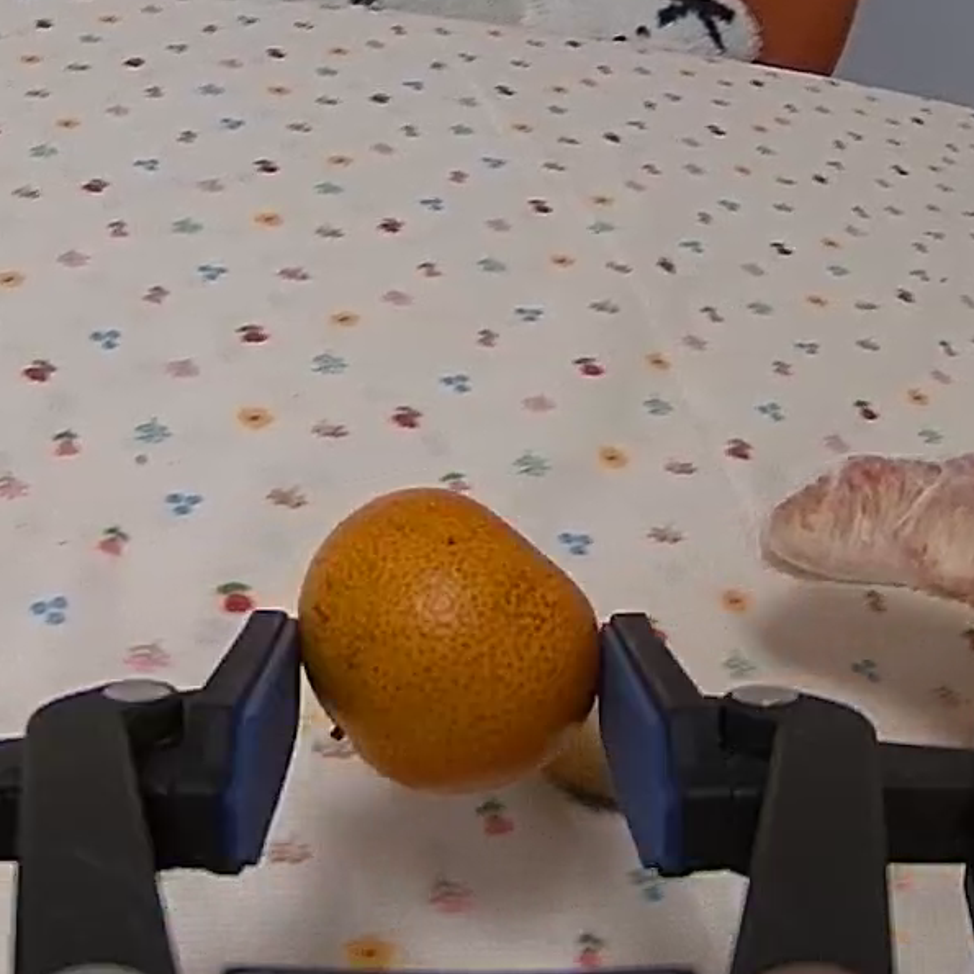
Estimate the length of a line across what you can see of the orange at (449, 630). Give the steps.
Actual span ≈ 3.9 cm
Edges: (442, 488), (459, 793)
Span in pixels = √((459 - 442)² + (793 - 488)²) = 305 px
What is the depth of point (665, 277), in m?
0.38
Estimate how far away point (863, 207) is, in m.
0.46
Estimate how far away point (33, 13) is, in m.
0.43
